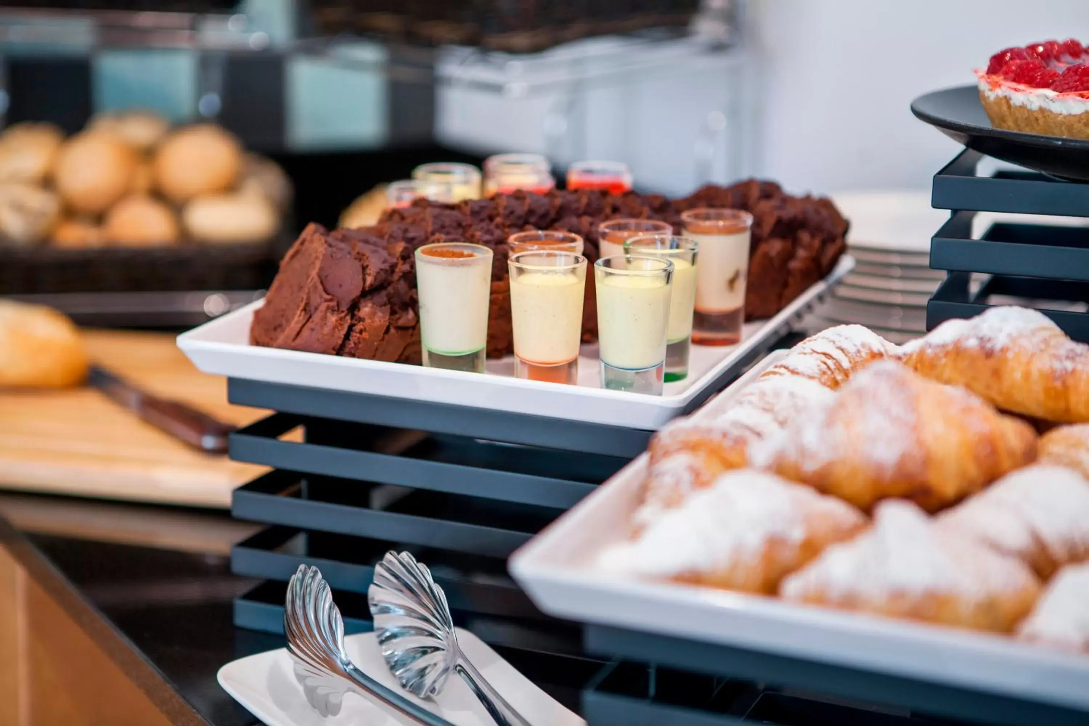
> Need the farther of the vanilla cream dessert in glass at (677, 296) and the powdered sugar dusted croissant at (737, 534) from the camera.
The vanilla cream dessert in glass is deeper.
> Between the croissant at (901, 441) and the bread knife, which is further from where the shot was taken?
The bread knife.
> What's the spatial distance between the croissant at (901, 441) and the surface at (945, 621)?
Straight line: 8.1 cm.
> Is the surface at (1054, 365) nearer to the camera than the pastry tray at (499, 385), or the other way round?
Should be the surface at (1054, 365).
